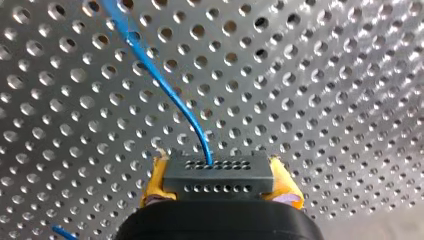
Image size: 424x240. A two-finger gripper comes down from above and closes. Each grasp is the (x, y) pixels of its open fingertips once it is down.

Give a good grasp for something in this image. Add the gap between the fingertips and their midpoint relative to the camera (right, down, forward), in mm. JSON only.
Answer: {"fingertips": [[160, 43], [181, 129]], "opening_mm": 50, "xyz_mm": [-22, -20, 158]}

